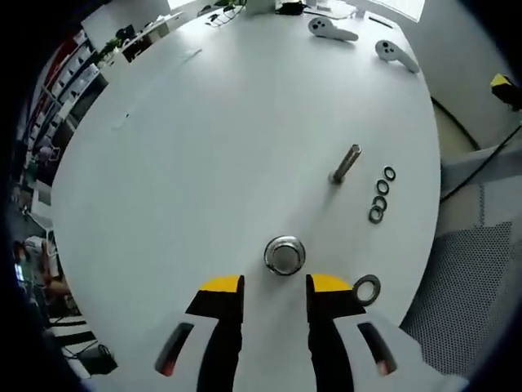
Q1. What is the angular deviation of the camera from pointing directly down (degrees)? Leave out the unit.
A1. 18

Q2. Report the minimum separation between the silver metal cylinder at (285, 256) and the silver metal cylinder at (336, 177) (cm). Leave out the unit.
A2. 7.1

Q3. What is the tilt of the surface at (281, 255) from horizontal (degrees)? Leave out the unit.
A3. 7

